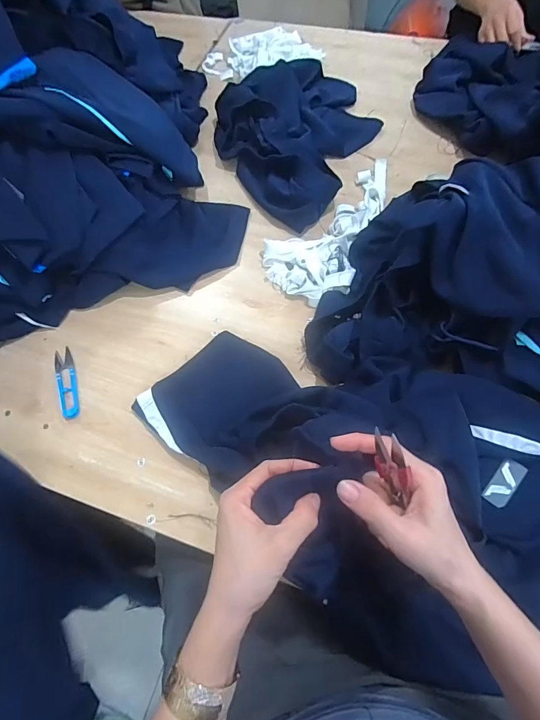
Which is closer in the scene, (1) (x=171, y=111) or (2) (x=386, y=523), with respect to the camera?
(2) (x=386, y=523)

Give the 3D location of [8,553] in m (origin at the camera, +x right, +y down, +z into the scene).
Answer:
(-0.313, 0.231, 0.462)

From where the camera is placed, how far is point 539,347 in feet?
1.50

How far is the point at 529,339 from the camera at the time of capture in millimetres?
455

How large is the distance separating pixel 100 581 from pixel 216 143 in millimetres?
793

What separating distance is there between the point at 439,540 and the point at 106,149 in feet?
2.16

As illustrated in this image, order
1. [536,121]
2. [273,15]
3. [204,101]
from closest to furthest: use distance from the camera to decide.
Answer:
[536,121]
[204,101]
[273,15]

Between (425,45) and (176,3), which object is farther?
(176,3)

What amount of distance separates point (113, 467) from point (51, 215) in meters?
0.36

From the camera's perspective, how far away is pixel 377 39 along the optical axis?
0.90 m

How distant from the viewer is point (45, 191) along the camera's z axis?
536 millimetres

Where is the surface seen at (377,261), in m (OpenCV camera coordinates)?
(0.163, -0.151, 0.588)

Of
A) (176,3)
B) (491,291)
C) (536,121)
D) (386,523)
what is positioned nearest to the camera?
(386,523)

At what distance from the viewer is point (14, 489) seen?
482 millimetres

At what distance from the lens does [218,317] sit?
0.61 m

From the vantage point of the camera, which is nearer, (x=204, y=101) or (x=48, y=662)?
(x=48, y=662)

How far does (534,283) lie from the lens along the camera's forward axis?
43.1cm

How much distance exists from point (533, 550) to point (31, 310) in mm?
736

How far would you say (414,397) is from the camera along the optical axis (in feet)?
1.60

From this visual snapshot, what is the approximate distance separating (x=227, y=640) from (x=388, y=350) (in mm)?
379

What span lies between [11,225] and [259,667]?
61.5 centimetres

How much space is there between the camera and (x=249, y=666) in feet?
1.30

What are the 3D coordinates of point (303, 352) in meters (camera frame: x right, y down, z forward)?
(0.050, -0.011, 0.572)
